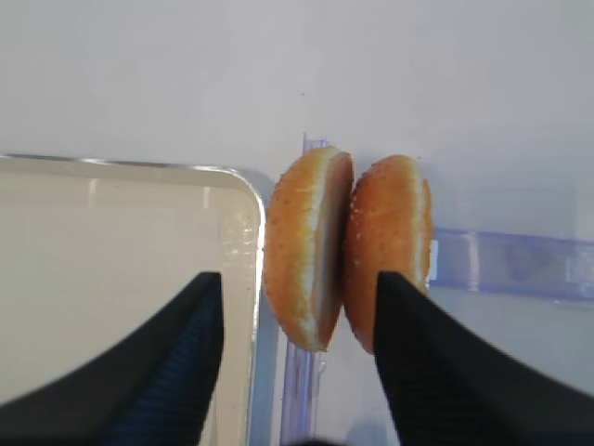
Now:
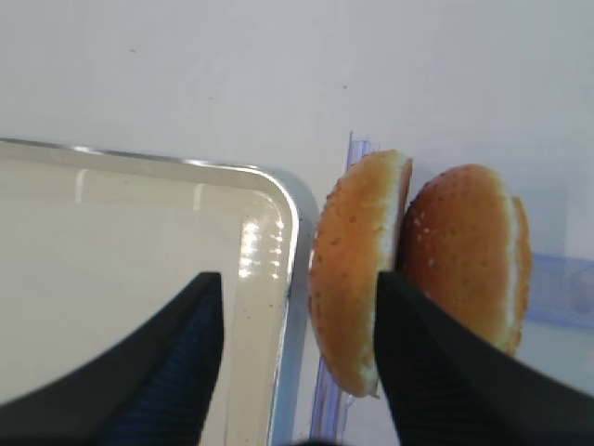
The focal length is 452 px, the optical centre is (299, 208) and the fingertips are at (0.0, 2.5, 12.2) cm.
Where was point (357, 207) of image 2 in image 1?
[292, 192]
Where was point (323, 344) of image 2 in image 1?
[271, 304]
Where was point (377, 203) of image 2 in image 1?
[306, 188]
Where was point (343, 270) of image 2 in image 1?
[280, 243]
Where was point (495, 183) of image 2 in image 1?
[408, 168]
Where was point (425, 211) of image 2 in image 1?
[356, 195]
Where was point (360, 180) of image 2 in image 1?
[296, 171]
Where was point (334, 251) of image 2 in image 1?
[274, 229]
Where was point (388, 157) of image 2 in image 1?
[322, 152]
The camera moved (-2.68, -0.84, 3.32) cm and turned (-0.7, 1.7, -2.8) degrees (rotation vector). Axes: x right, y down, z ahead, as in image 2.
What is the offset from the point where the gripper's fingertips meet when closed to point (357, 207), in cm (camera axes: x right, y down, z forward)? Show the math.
Same point in image 1: (292, 192)
Lens distortion: small
Without the rotation = (292, 192) rotated by (0.7, -1.7, 2.8) degrees = (280, 186)
Shift in x = 280 − 357 = -77 px
Pixels from centre = 280 − 299 = -19 px
Depth = (focal length × move right − pixels from centre × move ahead) ÷ shift = (452 × (-2.68) − (-19) × 3.32) ÷ (-77) = (-1211.36 − (-63.08)) ÷ (-77) = -1148.28 ÷ (-77) = 14.9 cm
Right of the camera = (x − centre x) × depth ÷ focal length = (357 − 299) × 14.9 ÷ 452 = 1.9 cm
Down from the camera = (y − centre y) × depth ÷ focal length = (207 − 208) × 14.9 ÷ 452 = 0.0 cm
From the fingertips = (right, down, depth) − fingertips = (1.9, 0.0, 14.9) − (0.0, 2.5, 12.2) = (1.9, -2.5, 2.7) cm
Is that point where the fingertips would close? no
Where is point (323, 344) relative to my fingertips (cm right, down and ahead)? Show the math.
Same point in image 1: (271, 304)
Lens distortion: small
Without the rotation = (271, 304) rotated by (0.7, -1.7, 2.8) degrees = (253, 297)
Shift in x = 253 − 323 = -70 px
Pixels from centre = 253 − 299 = -46 px
Depth = (focal length × move right − pixels from centre × move ahead) ÷ shift = (452 × (-2.68) − (-46) × 3.32) ÷ (-70) = (-1211.36 − (-152.72)) ÷ (-70) = -1058.64 ÷ (-70) = 15.1 cm
Right of the camera = (x − centre x) × depth ÷ focal length = (323 − 299) × 15.1 ÷ 452 = 0.8 cm
Down from the camera = (y − centre y) × depth ÷ focal length = (344 − 208) × 15.1 ÷ 452 = 4.5 cm
From the fingertips = (right, down, depth) − fingertips = (0.8, 4.5, 15.1) − (0.0, 2.5, 12.2) = (0.8, 2.0, 2.9) cm
Is that point where the fingertips would close? no
